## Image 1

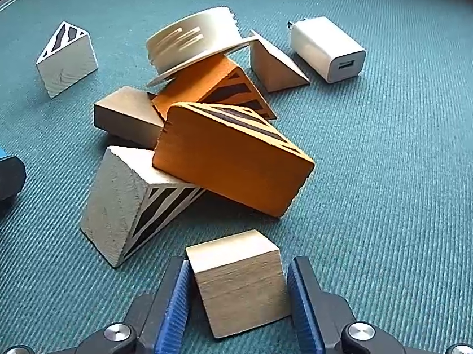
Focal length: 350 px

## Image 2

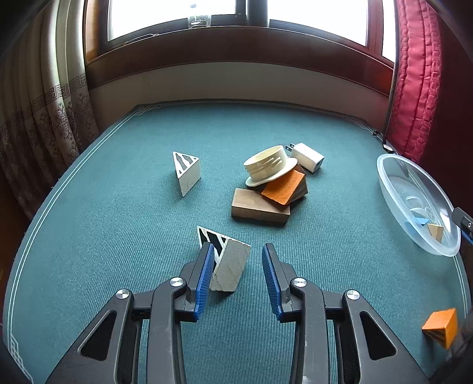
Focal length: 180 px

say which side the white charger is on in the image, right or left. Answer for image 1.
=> right
